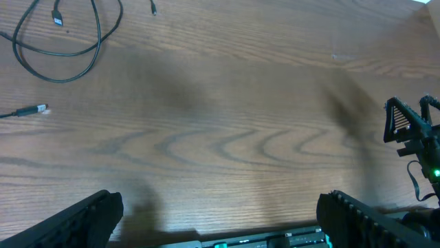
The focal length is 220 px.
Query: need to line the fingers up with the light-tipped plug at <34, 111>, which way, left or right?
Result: Left.
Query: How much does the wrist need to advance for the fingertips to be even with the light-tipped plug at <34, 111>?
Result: 283 mm.
